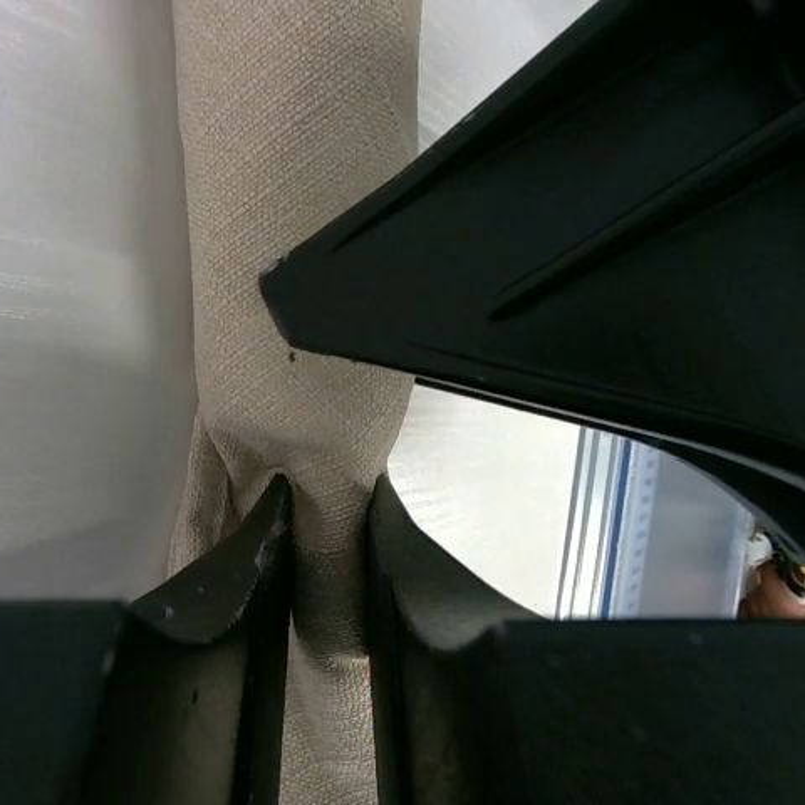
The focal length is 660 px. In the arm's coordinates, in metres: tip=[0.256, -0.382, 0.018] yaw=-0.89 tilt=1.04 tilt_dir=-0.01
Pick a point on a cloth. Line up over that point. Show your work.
Cloth: at (294, 88)
Where the gripper would land: (281, 477)
Offset right in the image ≈ -0.021 m
Offset up in the image ≈ 0.079 m
Image right, in the arm's axes = (cos(yaw), sin(yaw)) = (cos(-0.89), sin(-0.89)) = (0.629, -0.777)
Image up, in the arm's axes = (-sin(yaw), cos(yaw)) = (0.777, 0.629)
Move = offset right × image right + offset up × image up = -0.021 × (0.629, -0.777) + 0.079 × (0.777, 0.629) = (0.048, 0.066) m
Target = tip + move = (0.256, -0.382) + (0.048, 0.066) = (0.304, -0.316) m
Distance to move = √(0.048² + 0.066²) = 0.082 m
Lined up to begin with (within 0.02 m)? 0.082 ≥ 0.02, so no
